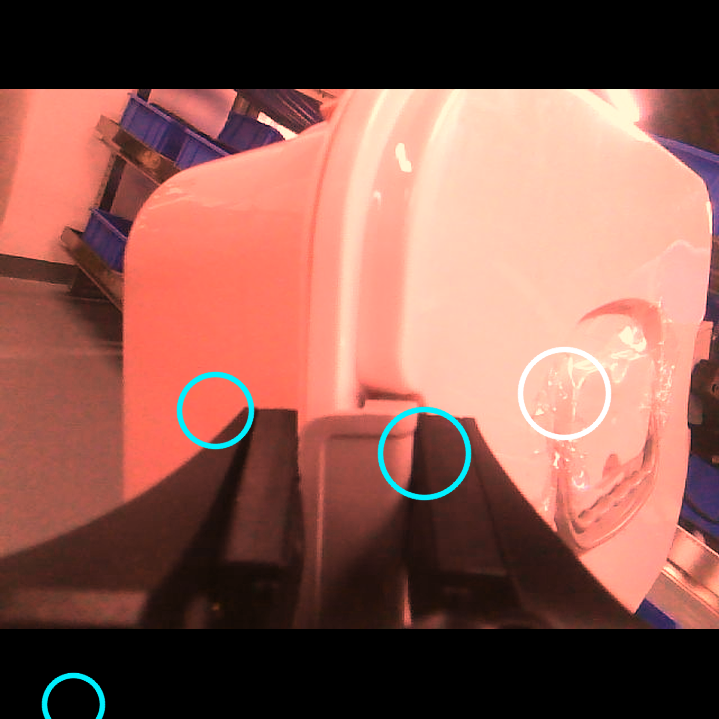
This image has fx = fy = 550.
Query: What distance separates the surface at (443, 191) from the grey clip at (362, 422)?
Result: 0.050 meters
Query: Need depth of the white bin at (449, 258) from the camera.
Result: 0.122 meters
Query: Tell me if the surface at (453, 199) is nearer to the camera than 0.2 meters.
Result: yes
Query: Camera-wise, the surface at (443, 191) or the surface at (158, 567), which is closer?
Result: the surface at (158, 567)
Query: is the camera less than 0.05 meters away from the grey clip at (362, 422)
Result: no
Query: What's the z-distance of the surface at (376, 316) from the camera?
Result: 0.109 meters
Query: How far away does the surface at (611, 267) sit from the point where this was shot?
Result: 0.199 meters
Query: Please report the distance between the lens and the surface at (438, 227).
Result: 0.115 meters
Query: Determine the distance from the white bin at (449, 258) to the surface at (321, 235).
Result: 0.029 meters
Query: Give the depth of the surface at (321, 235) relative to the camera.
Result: 0.112 meters
